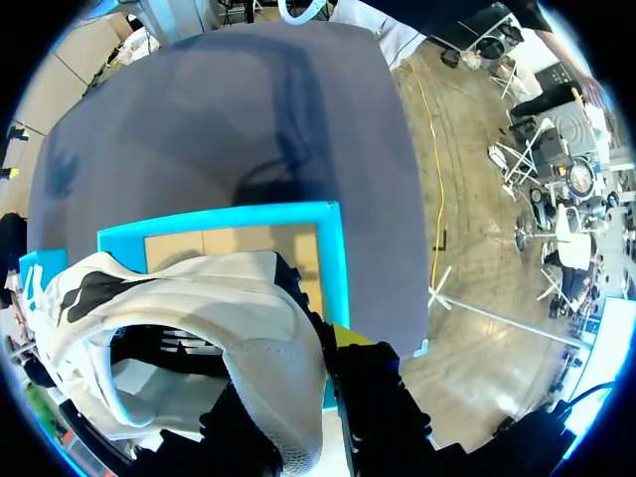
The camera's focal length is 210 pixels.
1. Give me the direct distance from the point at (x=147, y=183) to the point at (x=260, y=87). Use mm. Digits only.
323
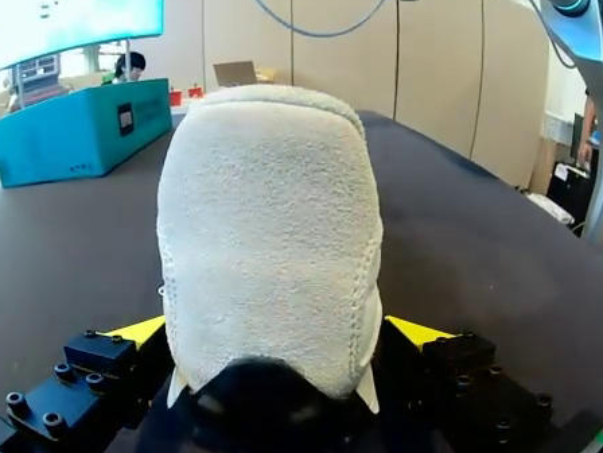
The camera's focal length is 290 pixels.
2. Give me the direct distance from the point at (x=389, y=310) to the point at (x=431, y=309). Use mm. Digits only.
29
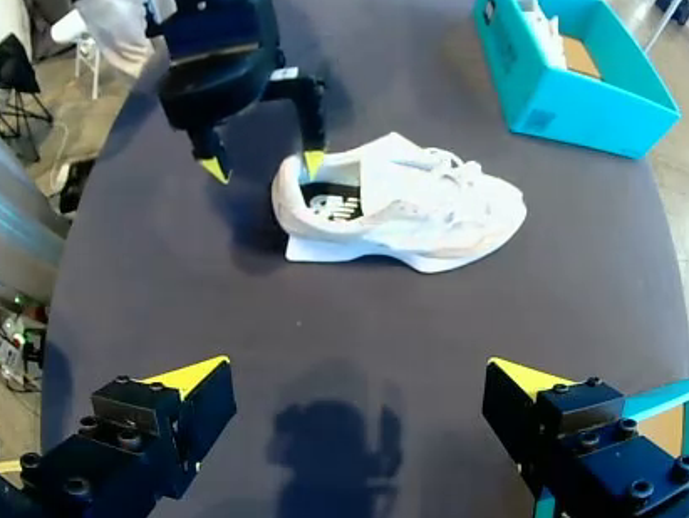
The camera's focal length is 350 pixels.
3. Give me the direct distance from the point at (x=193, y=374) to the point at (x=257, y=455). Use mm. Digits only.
295
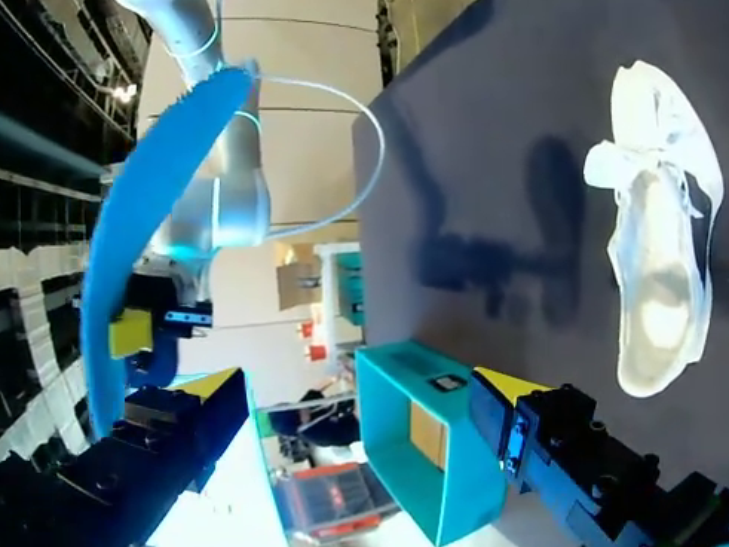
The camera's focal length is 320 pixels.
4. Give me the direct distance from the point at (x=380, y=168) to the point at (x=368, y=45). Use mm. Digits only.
1977
